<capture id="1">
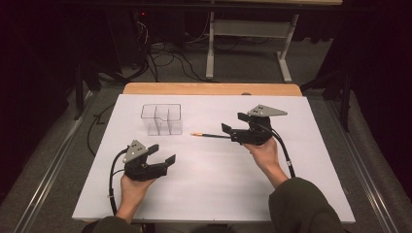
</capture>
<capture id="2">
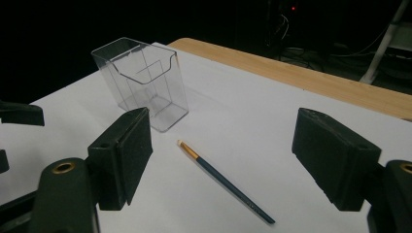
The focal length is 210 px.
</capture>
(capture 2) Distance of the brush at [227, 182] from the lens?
The scene depth at the brush at [227, 182] is 23.0 cm.

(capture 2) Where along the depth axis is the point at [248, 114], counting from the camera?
Seen from the camera, the point at [248, 114] lies at a depth of 31.1 cm.

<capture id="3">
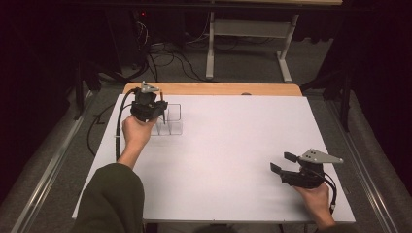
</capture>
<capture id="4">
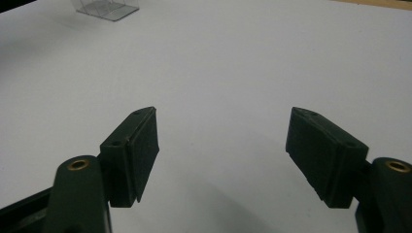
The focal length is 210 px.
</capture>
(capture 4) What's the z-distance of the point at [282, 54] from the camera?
The photo places the point at [282, 54] at a depth of 24.1 cm.

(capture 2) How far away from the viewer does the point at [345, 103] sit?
Judging by eye, the point at [345, 103] is 30.3 cm from the camera.

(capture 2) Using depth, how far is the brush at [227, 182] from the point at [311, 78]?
The actual distance between the brush at [227, 182] and the point at [311, 78] is close to 28.0 cm.

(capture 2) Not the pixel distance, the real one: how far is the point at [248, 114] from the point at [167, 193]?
The distance separating the point at [248, 114] and the point at [167, 193] is roughly 15.9 cm.

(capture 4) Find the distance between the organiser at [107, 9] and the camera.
The depth of the organiser at [107, 9] is 33.9 cm.

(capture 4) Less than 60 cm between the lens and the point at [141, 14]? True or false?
true

